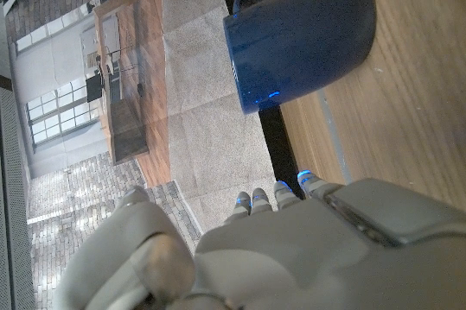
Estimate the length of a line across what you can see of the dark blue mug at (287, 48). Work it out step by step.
Real size ~ 10.6 cm
Edges: (232, 62), (375, 27)
Apparent size = sqrt((375 - 232)**2 + (62 - 27)**2) = 147 px
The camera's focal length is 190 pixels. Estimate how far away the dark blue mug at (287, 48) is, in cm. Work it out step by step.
Depth = focal length * real size / apparent size = 190 * 10.6 / 147 = 13.7 cm
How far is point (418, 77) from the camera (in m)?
0.117
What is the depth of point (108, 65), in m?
0.602
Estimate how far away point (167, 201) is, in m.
0.513
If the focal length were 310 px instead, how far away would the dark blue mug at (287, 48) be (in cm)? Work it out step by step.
Depth = focal length * real size / apparent size = 310 * 10.6 / 147 = 22.4 cm
